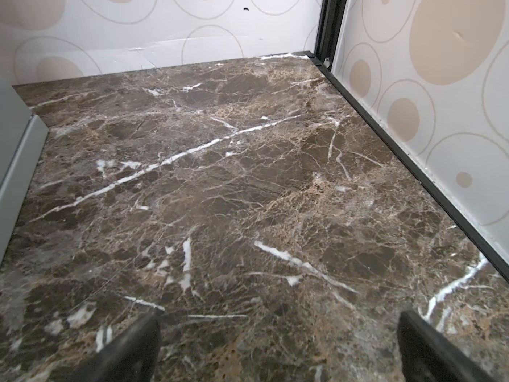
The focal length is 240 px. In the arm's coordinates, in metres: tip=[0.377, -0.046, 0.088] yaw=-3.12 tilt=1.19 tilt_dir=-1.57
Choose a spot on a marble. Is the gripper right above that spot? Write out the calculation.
Marble: at (224, 205)
Spot straight below the gripper: (270, 359)
Error right in the image ≈ -0.043 m
Error up in the image ≈ 0.110 m
Image right, in the arm's axes = (cos(yaw), sin(yaw)) = (cos(-3.12), sin(-3.12)) = (-1.000, -0.022)
Image up, in the arm's axes = (-sin(yaw), cos(yaw)) = (0.022, -1.000)
Move = error right * image right + error up * image up = -0.043 * (-1.000, -0.022) + 0.110 * (0.022, -1.000) = (0.045, -0.109) m
New position = tip + move = (0.377, -0.046) + (0.045, -0.109) = (0.422, -0.155) m
Length of the move = sqrt(0.045^2 + (-0.109)^2) = 0.118 m
Lined up (within 0.02 m)? 0.118 >= 0.02, so no
